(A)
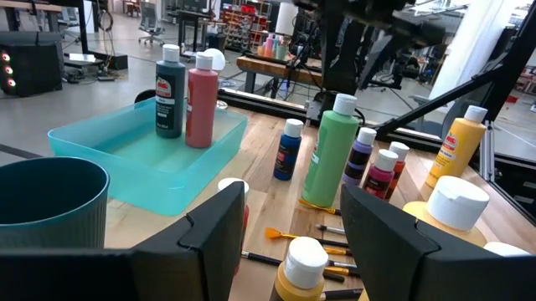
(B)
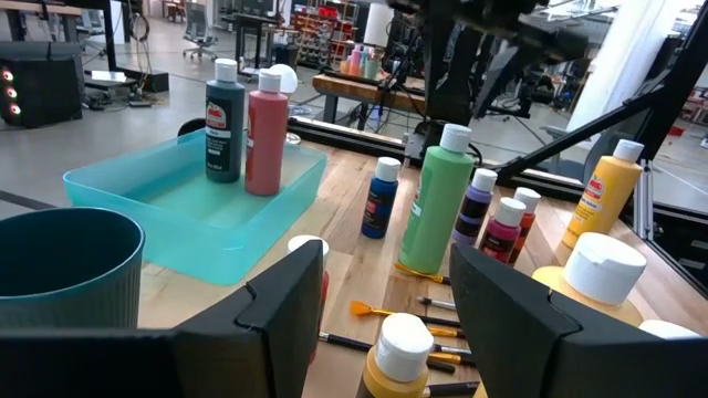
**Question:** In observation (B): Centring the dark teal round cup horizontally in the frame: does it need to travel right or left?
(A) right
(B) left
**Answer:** (A)

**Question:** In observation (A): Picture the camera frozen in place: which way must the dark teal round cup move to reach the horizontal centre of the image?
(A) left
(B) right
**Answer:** (B)

